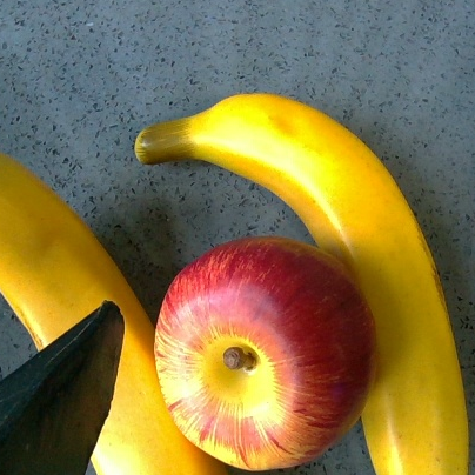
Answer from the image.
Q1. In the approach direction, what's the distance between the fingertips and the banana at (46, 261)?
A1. 5.7 centimetres

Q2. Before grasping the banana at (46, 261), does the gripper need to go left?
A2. Yes

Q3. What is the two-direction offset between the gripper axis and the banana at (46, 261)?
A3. Left by 8.5 centimetres, down by 2.5 centimetres

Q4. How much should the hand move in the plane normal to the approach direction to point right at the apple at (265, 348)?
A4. Left by 0.9 centimetres, down by 2.7 centimetres

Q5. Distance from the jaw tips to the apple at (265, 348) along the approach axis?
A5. 1.8 centimetres

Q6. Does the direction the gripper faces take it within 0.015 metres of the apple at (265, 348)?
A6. No

